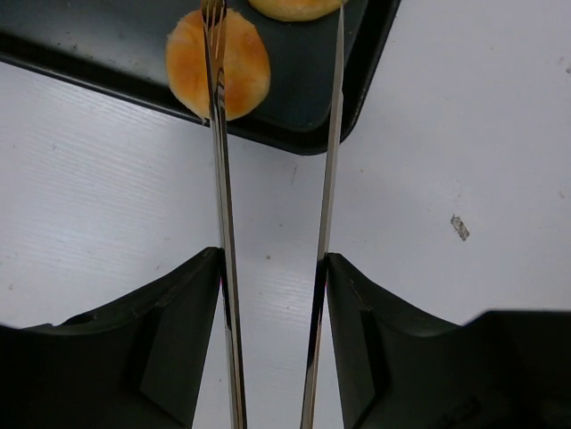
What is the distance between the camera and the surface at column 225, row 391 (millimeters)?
338 millimeters
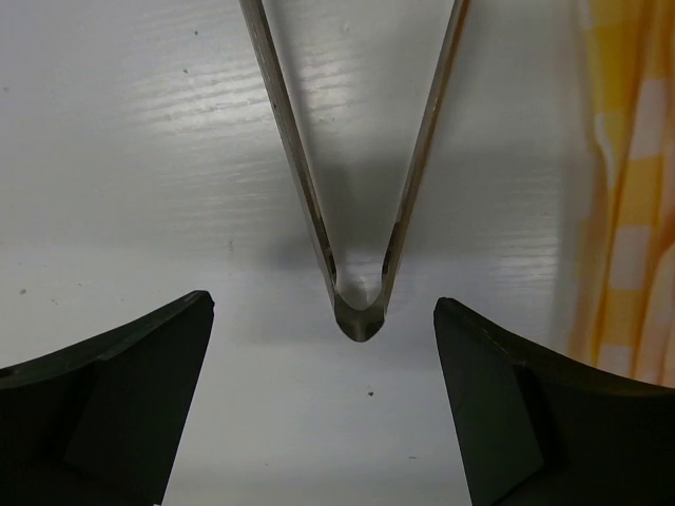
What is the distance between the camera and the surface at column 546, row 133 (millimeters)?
150 millimeters
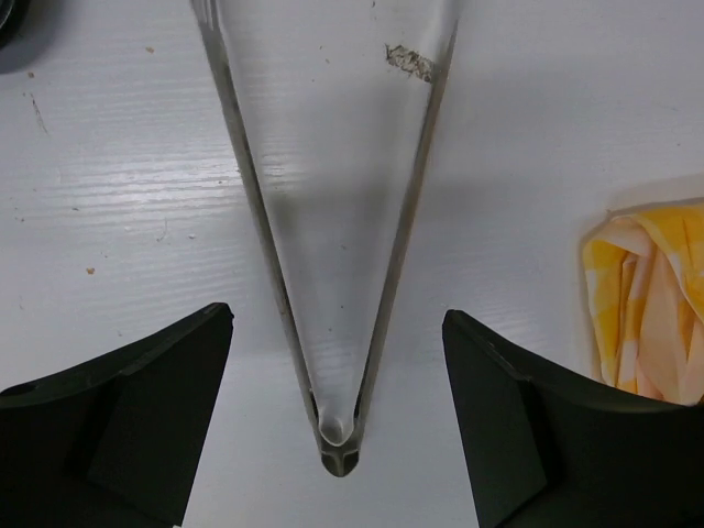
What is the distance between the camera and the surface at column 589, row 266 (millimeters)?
226 millimeters
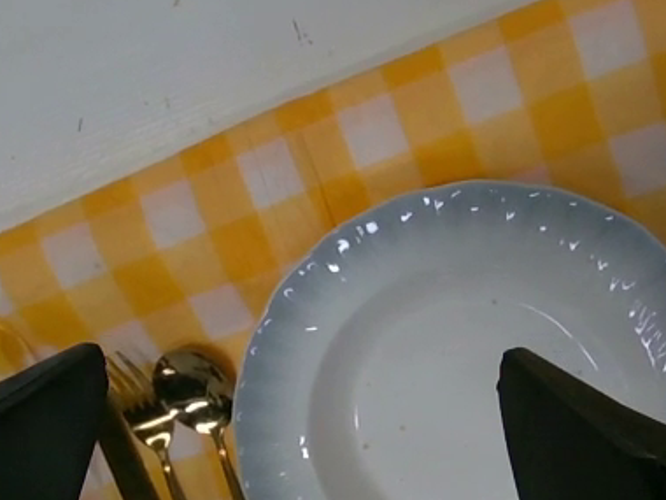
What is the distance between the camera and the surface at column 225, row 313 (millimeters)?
317 millimeters
